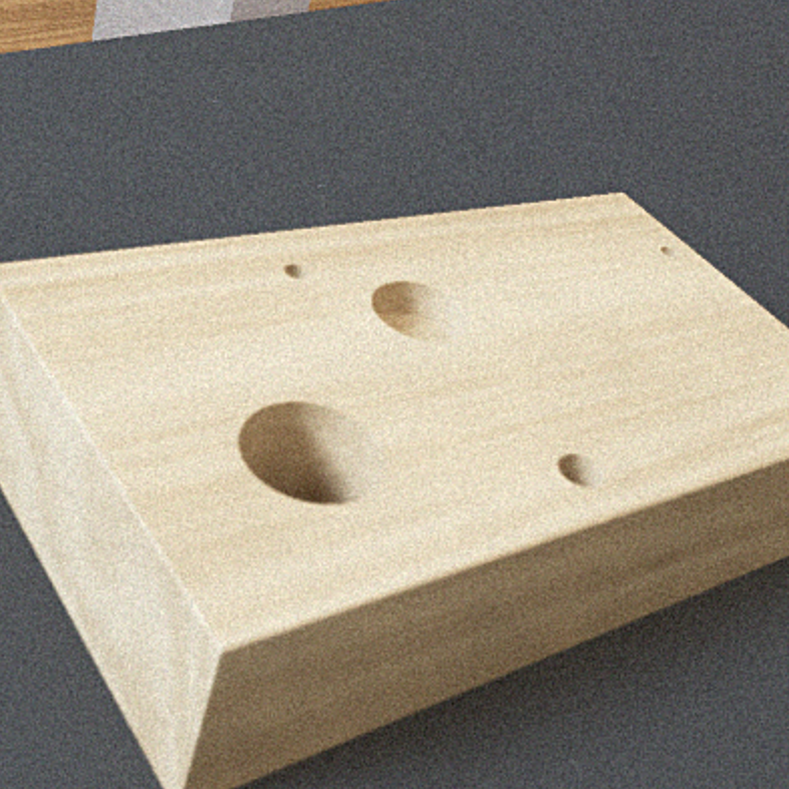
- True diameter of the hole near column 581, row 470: 1.0 cm
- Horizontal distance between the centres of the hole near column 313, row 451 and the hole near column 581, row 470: 5.3 cm
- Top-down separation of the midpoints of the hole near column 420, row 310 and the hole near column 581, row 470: 5.3 cm
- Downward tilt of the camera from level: 36 deg
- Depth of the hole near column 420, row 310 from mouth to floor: 0.9 cm
